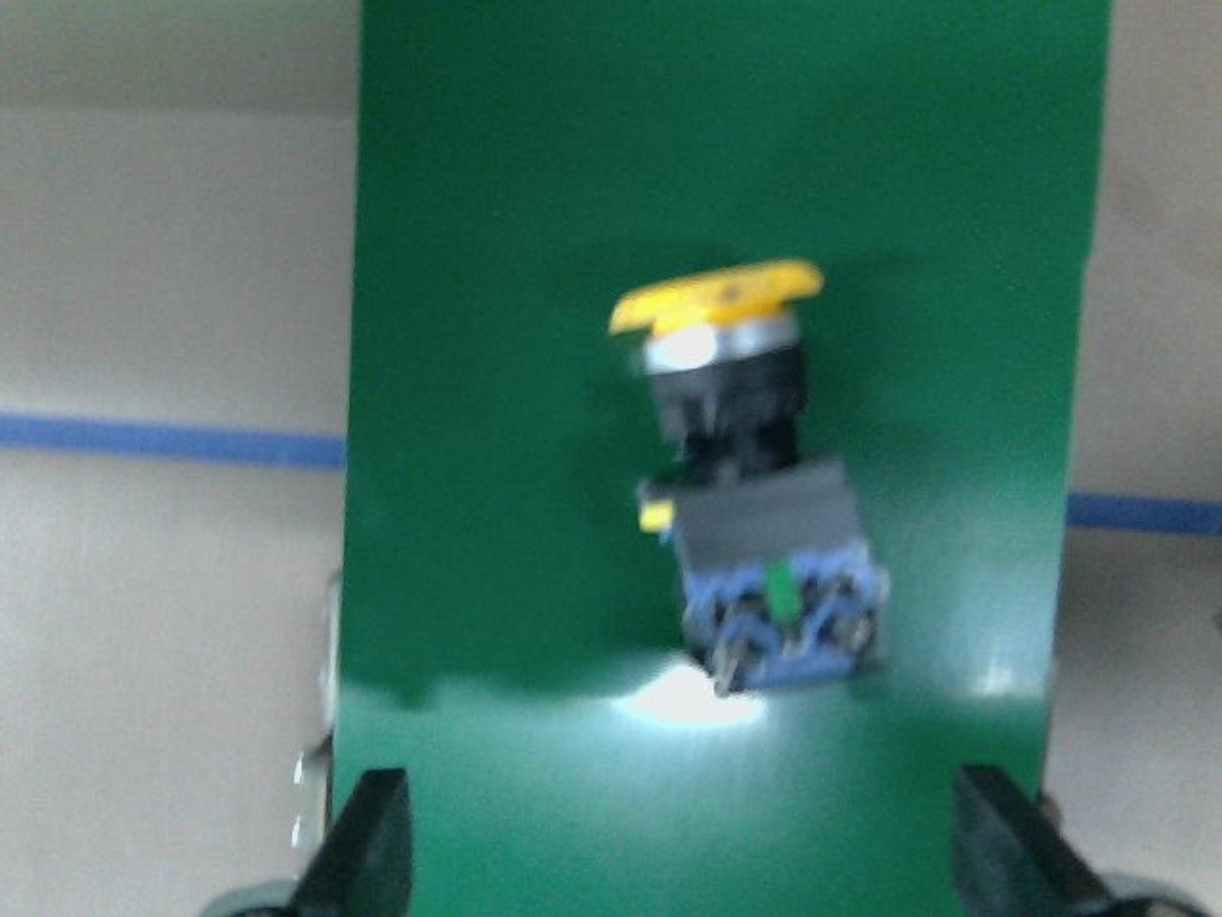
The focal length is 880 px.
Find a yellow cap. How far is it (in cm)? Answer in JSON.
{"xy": [753, 291], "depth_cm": 15.8}
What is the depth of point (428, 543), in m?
0.178
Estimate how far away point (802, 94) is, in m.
0.172
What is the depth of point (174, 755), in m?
0.258
